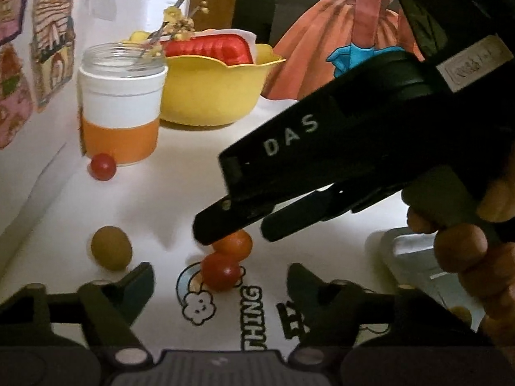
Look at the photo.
To approach the orange-and-white jar from the side away from the small red tomato at pixel (221, 269), do I come in from the right or left, in the camera view?
Left
Which of the small red tomato at pixel (221, 269) or the orange-and-white jar would throw a shadow covering more area if both stood equally far from a single light?
The orange-and-white jar
Sweeping the gripper from the image's right edge toward its left edge, which object does it meet first, the orange-and-white jar or the small red tomato at pixel (221, 269)?
The small red tomato
Holding which one near the lens would let the robot see less of the scene, the small red tomato at pixel (221, 269) or the orange-and-white jar?
The orange-and-white jar
In image coordinates where y increases downward, which object has the smaller y value: the orange-and-white jar or the small red tomato at pixel (221, 269)?
The orange-and-white jar
